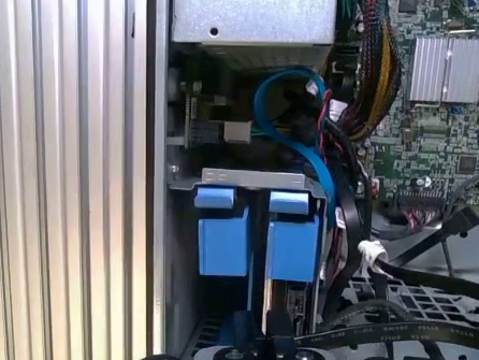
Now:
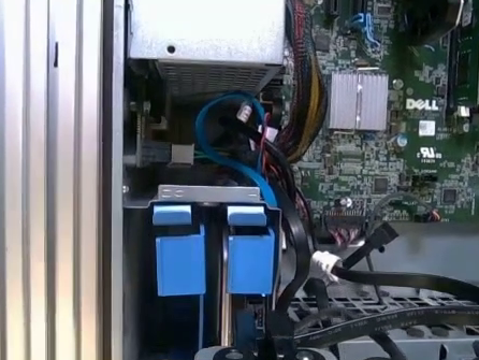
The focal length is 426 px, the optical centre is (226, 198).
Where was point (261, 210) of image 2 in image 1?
[305, 197]
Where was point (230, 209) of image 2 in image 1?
[273, 194]
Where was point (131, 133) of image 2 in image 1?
[180, 114]
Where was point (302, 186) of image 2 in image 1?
[375, 162]
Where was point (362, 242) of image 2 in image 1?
[440, 225]
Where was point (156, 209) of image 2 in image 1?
[200, 191]
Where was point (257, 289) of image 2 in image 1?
[297, 277]
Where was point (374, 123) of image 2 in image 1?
[464, 94]
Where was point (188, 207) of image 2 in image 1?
[231, 191]
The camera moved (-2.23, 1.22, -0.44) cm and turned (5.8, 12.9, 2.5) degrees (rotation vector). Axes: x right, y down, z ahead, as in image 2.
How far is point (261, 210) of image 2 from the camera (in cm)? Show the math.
In image 1: (305, 197)
Lens distortion: small
Without the rotation = (305, 197) rotated by (-5.8, -12.9, -2.5) degrees = (209, 239)
Disparity in x = 209 − 261 = -52 px
Pixels from centre = 209 − 226 = -17 px
Depth = (focal length × move right − pixels from centre × move ahead) ÷ disparity = (426 × (-2.23) − (-17) × (-0.44)) ÷ (-52) = (-949.98 − 7.48) ÷ (-52) = -957.46 ÷ (-52) = 18.4 cm
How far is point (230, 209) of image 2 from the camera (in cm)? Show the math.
In image 1: (273, 194)
Lens distortion: small
Without the rotation = (273, 194) rotated by (-5.8, -12.9, -2.5) degrees = (177, 237)
Disparity in x = 177 − 230 = -53 px
Pixels from centre = 177 − 226 = -49 px
Depth = (focal length × move right − pixels from centre × move ahead) ÷ disparity = (426 × (-2.23) − (-49) × (-0.44)) ÷ (-53) = (-949.98 − 21.56) ÷ (-53) = -971.54 ÷ (-53) = 18.3 cm
